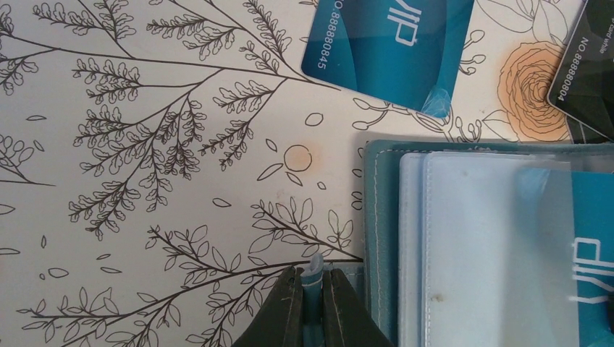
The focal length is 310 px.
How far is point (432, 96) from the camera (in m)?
0.109
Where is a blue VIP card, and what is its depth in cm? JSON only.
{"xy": [384, 50], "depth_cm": 10.7}
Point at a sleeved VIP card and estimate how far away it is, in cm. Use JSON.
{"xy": [581, 94], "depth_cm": 11.6}
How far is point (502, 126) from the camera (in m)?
0.113
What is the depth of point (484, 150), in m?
0.110
